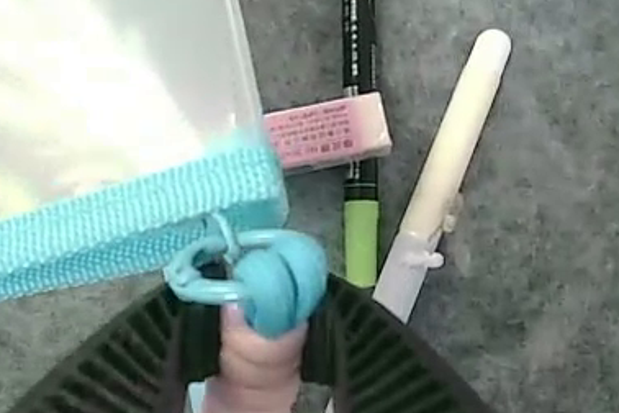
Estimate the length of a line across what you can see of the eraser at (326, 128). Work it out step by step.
Real span: about 1.8 cm
Opposite edges: (321, 102), (334, 164)
Span in pixels = sqrt((334 - 321)^2 + (164 - 102)^2) = 63 px
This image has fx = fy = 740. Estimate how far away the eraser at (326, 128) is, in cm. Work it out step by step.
Distance from the camera = focal length * real span / span in pixels = 740 * 1.8 / 63 = 21.1 cm
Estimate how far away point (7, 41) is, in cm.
20.8
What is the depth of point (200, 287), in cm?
11.8
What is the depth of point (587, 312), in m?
0.226
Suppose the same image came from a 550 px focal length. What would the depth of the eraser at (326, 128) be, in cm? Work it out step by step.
Distance from the camera = focal length * real span / span in pixels = 550 * 1.8 / 63 = 15.7 cm
